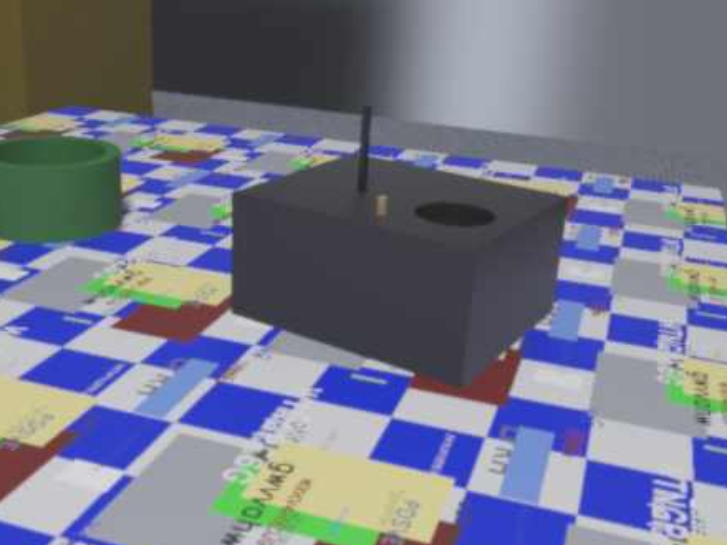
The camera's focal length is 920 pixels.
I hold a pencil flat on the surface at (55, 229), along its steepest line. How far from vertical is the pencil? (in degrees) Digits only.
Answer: 0
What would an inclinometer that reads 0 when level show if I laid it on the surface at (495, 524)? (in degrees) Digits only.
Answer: 0
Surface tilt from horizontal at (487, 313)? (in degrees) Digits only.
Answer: 90
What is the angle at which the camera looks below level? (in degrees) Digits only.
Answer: 21
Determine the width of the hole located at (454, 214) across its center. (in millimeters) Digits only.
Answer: 40
